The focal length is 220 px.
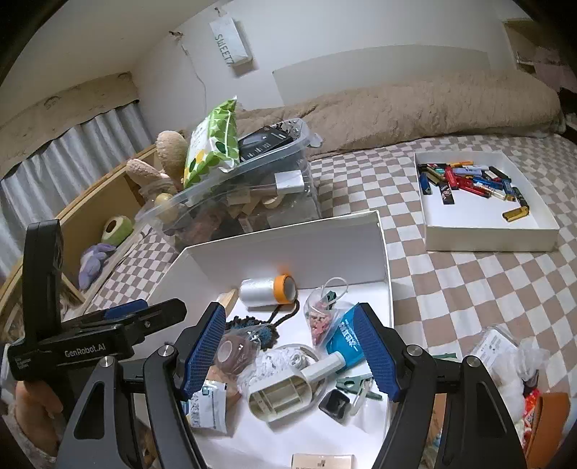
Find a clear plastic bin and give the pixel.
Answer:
[234,195]

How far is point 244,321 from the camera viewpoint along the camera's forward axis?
0.293 m

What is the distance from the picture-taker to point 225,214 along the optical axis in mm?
395

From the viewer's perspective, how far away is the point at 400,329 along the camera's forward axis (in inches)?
9.24

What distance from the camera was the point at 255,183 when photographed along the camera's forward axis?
0.365 meters

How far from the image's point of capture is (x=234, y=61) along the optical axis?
0.740 m

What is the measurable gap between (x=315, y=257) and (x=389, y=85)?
2.732ft

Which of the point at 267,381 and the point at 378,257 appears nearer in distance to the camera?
the point at 267,381

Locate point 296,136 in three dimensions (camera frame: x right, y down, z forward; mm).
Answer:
(10, -190, 347)

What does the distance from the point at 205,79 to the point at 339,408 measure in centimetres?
137.6

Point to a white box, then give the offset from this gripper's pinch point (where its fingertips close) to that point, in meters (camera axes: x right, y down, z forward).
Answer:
[289,249], offset (-0.003, -0.034, 0.169)

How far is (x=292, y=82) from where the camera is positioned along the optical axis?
856 millimetres

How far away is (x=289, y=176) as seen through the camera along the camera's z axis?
36.7 centimetres

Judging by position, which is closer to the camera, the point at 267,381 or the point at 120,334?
the point at 120,334

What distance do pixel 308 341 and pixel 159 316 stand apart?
0.634 feet

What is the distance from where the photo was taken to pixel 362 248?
267mm

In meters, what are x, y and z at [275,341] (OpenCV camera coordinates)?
(-0.021, 0.129, 0.286)

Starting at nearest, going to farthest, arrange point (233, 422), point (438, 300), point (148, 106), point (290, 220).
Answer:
point (233, 422), point (438, 300), point (290, 220), point (148, 106)

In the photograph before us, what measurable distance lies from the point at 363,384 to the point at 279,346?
0.414 feet
